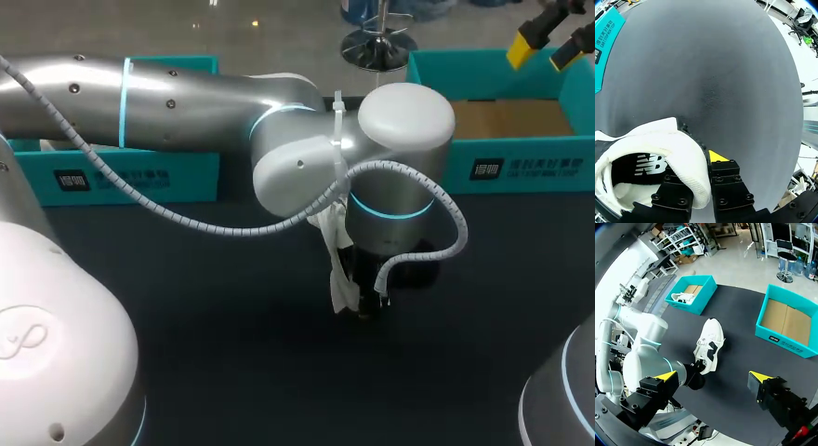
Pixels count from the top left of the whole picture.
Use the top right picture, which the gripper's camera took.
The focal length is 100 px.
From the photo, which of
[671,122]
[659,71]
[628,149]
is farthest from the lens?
[659,71]

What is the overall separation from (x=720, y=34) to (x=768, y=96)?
7.63 inches

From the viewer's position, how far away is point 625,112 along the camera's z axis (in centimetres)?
17.9

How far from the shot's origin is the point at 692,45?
0.614ft

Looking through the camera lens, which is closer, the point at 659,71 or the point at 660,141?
the point at 660,141

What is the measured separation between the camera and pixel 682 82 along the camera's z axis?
7.34 inches

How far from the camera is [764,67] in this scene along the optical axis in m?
0.196

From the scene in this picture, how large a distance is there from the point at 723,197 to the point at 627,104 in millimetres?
253

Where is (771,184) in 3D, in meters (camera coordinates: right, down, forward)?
(0.218, 0.239, 0.201)

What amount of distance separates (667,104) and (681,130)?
9.2 centimetres

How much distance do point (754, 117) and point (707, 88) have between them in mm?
117

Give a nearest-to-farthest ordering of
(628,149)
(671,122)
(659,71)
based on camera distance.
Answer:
(628,149)
(671,122)
(659,71)

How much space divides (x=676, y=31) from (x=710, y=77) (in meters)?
0.165

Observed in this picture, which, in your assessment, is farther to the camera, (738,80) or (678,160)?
(738,80)

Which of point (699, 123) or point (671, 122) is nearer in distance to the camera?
point (671, 122)

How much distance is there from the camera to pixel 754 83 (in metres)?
0.194

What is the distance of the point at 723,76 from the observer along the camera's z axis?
0.626ft

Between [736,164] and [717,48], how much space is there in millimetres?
223

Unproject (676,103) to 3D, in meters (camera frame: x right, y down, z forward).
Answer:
(-0.058, -0.015, 0.186)

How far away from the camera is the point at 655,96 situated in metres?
0.184

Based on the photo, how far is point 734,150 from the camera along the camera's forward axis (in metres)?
0.193

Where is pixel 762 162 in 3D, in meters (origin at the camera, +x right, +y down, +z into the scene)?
(0.144, 0.130, 0.197)

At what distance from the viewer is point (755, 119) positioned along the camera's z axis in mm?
195
